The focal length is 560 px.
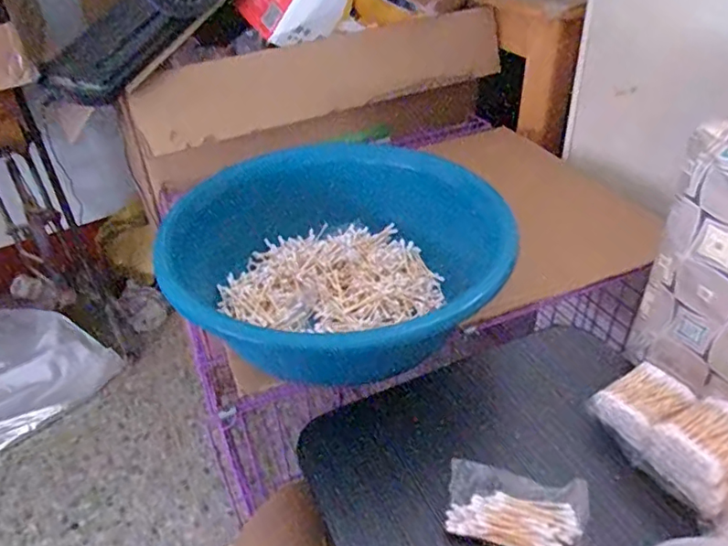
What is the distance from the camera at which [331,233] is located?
80.2cm

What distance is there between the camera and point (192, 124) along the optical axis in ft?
3.048

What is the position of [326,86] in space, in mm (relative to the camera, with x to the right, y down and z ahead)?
(-75, -366, 1074)

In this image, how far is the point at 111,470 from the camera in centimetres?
107.5

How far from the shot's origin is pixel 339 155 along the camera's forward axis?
74.3 centimetres

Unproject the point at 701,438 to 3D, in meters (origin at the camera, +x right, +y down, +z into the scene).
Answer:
(0.284, 0.139, 0.493)

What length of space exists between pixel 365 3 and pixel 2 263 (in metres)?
1.036

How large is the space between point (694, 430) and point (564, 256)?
54.8 cm

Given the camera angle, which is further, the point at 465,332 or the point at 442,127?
the point at 442,127

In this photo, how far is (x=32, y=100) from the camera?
80.8 centimetres

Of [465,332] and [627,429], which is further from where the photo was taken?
[465,332]

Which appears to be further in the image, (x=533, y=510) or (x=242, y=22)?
(x=242, y=22)

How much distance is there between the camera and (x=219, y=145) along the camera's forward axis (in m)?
0.952

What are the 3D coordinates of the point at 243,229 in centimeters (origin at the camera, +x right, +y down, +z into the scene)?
(-16.0, -5.9, 73.1)

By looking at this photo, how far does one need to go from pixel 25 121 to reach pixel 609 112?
968mm

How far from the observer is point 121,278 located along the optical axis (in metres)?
1.391

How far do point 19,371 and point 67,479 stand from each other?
0.928 feet

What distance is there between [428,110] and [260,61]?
360 mm

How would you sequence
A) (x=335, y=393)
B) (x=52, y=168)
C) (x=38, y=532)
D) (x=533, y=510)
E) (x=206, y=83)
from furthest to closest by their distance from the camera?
1. (x=52, y=168)
2. (x=38, y=532)
3. (x=206, y=83)
4. (x=335, y=393)
5. (x=533, y=510)

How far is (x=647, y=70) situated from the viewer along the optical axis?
2.804 feet

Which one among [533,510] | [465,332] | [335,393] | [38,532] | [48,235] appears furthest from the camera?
[48,235]

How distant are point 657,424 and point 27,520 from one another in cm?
103.8

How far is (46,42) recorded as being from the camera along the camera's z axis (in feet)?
2.209
